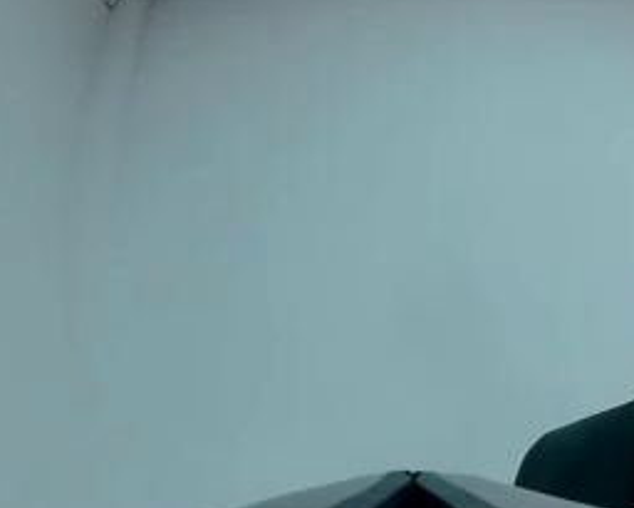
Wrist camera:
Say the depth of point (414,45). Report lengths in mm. 1154 mm
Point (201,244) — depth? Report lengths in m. 1.140 m
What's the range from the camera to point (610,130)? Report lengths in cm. 91.5 cm
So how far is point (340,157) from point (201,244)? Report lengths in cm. 47.8 cm
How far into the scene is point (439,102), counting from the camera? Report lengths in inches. 42.3 in
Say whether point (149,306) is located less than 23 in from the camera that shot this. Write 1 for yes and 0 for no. 0
